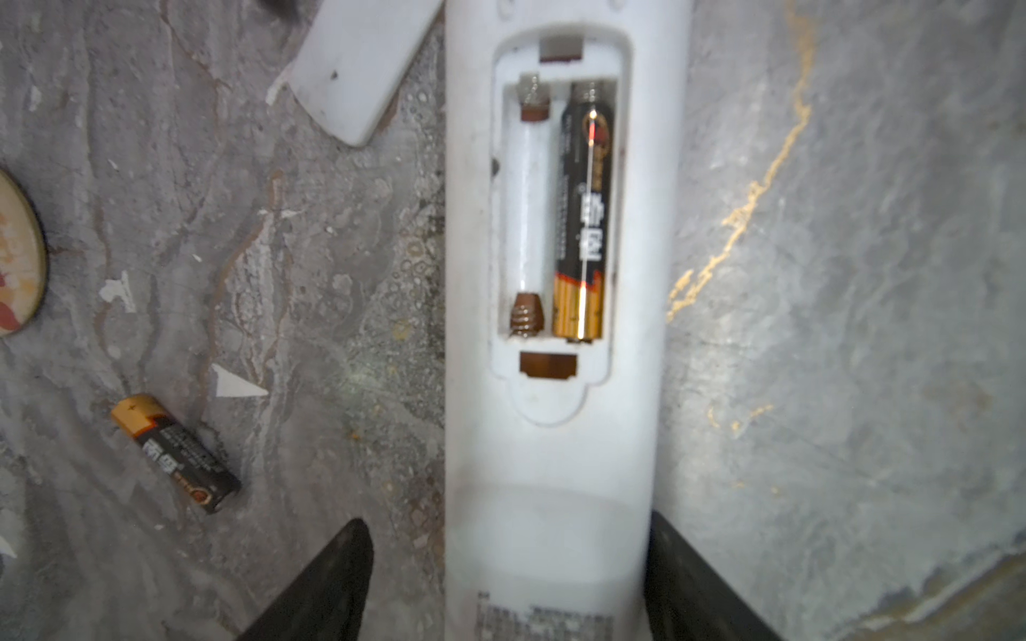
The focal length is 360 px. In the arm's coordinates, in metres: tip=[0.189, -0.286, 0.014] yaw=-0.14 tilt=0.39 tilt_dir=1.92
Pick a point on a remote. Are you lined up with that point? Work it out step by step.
Remote: pixel (554, 471)
Going straight down, the gripper lands at: (499, 539)
Offset right in the picture ≈ 0.015 m
Offset up in the picture ≈ 0.024 m
Picture right, in the arm's axes = (cos(yaw), sin(yaw)) = (cos(-0.14), sin(-0.14)) = (0.990, -0.140)
Picture up, in the arm's axes = (-sin(yaw), cos(yaw)) = (0.140, 0.990)
Move = offset right * picture right + offset up * picture up = 0.015 * (0.990, -0.140) + 0.024 * (0.140, 0.990) = (0.018, 0.022) m
Target = tip + move = (0.189, -0.286) + (0.018, 0.022) = (0.207, -0.264) m
Length of the move = sqrt(0.018^2 + 0.022^2) = 0.028 m
Lined up (within 0.02 m)? 0.028 >= 0.02, so no
